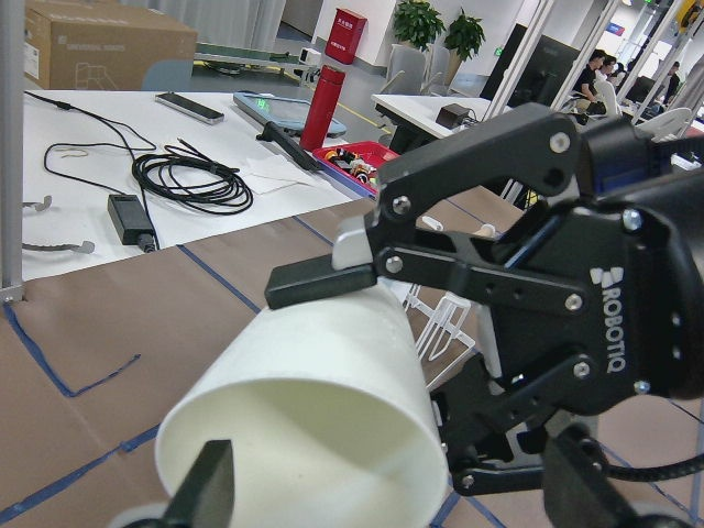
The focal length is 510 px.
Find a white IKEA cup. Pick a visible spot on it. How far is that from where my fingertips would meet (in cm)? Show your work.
Where the fingertips would meet: pixel (394, 449), depth ≈ 16.0 cm
White IKEA cup: pixel (316, 393), depth ≈ 18.6 cm
Forward = object depth - fingertip depth = 18.6 - 16.0 = 2.6 cm
Right of the fingertips ≈ -2.6 cm
Down from the fingertips ≈ -1.1 cm
Total distance = sqrt(forward^2 + right^2 + down^2) = sqrt(2.6^2 + (-2.6)^2 + (-1.1)^2) = 3.8 cm
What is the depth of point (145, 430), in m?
0.466
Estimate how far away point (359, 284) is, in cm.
17.1
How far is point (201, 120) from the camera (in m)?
1.287
